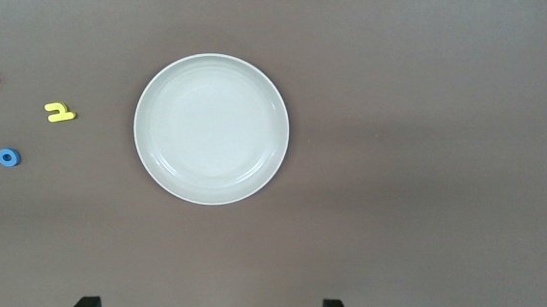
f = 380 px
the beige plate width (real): 0.199 m
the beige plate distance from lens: 0.498 m
